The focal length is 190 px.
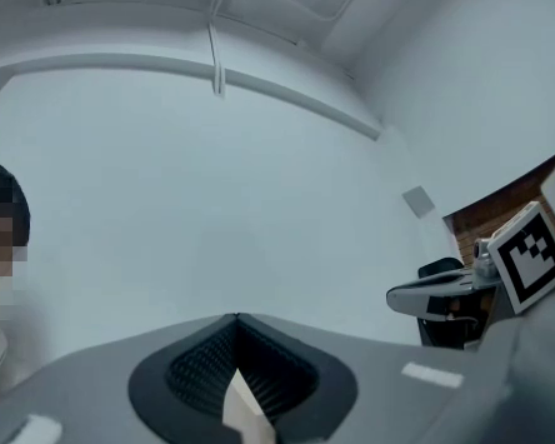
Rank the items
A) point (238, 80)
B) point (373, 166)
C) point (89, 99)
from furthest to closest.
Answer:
point (373, 166) → point (238, 80) → point (89, 99)

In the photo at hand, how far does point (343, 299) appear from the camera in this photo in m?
0.619

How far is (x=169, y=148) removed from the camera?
0.485m

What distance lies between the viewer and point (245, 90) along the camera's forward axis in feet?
2.616

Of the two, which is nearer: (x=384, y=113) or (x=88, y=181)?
(x=88, y=181)

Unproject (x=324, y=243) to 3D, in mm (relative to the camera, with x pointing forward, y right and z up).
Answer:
(664, 165, -74)

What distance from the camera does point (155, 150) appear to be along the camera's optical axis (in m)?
0.459

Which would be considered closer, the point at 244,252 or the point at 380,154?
the point at 244,252

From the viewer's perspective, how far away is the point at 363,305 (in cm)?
66.1

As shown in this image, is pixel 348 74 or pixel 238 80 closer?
pixel 238 80

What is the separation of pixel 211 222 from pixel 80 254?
1.097ft

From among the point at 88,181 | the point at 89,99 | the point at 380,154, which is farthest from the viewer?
the point at 380,154

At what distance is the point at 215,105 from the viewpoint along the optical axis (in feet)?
2.151

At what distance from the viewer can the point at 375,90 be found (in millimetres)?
1542

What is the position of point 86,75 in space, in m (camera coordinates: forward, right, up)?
(0.393, -0.725, 0.609)

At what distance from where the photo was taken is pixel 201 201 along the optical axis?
1.577ft

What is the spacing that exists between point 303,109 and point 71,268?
47.36 inches

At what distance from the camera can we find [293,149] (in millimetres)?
779

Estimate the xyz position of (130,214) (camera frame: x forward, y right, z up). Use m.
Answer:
(0.368, -0.351, 0.019)

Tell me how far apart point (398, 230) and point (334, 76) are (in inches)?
56.99

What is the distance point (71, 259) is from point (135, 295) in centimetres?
17.4

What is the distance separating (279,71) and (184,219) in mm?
1062

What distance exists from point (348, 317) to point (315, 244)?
275mm
